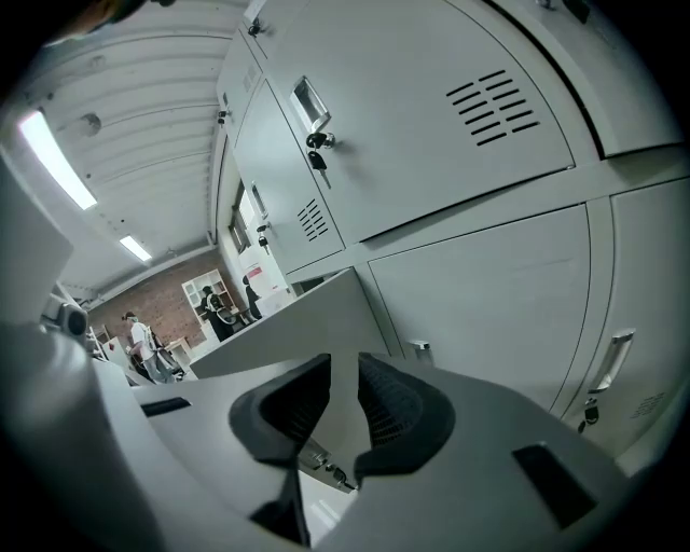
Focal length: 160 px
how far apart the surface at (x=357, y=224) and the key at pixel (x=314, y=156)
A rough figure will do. ~0.10 metres.
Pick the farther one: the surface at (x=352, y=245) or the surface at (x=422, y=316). The surface at (x=352, y=245).
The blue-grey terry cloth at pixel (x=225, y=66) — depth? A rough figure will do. Not in view.
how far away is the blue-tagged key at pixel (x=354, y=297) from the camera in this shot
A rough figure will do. Not found.
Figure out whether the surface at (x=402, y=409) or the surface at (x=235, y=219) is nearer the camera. The surface at (x=402, y=409).
